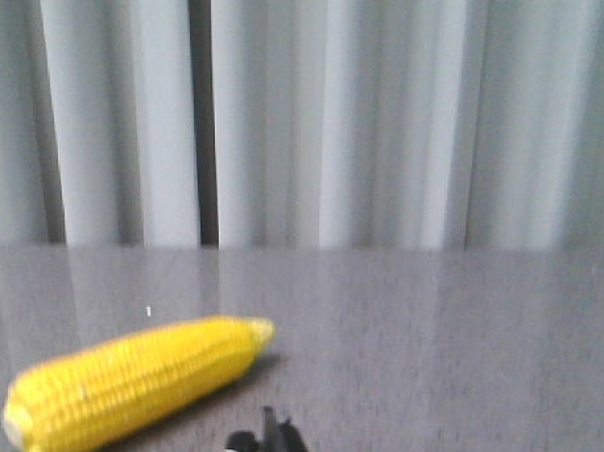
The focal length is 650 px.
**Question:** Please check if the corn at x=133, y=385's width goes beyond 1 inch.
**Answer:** Yes

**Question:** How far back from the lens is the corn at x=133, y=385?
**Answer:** That's 34.2 centimeters.

